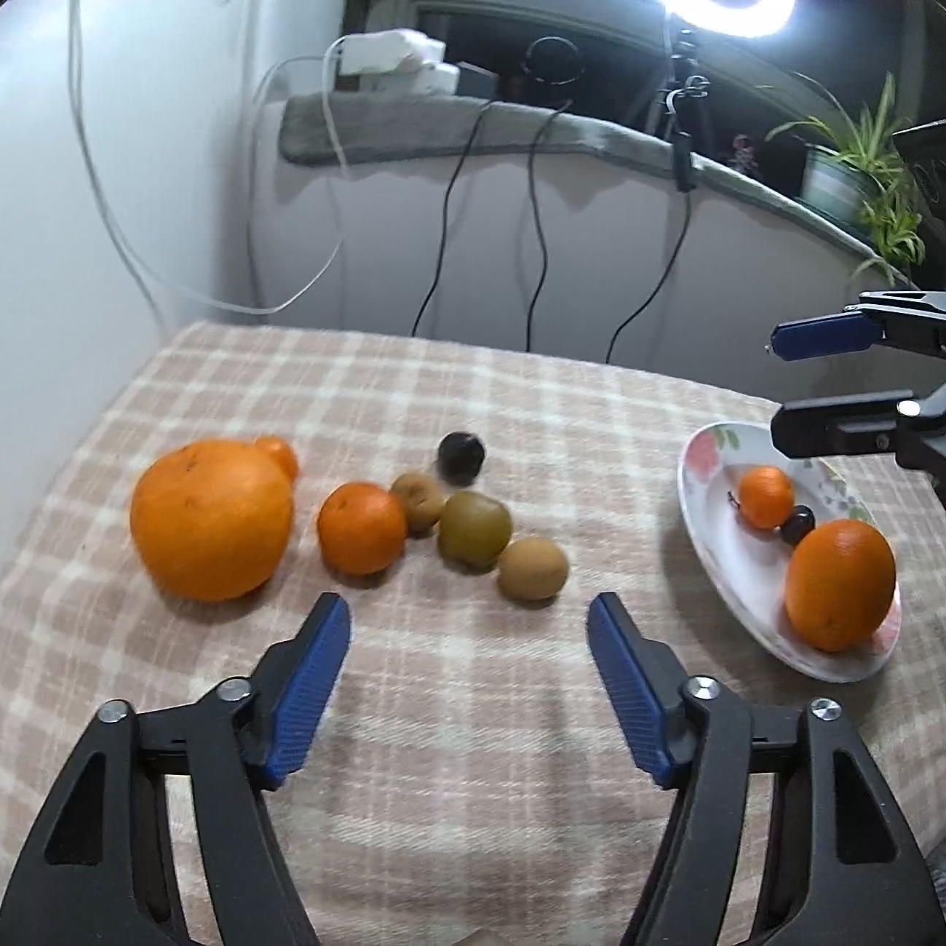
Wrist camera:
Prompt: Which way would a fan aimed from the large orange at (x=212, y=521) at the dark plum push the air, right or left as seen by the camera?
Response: Right.

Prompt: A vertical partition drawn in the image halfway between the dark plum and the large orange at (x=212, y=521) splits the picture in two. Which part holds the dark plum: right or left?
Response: Right.

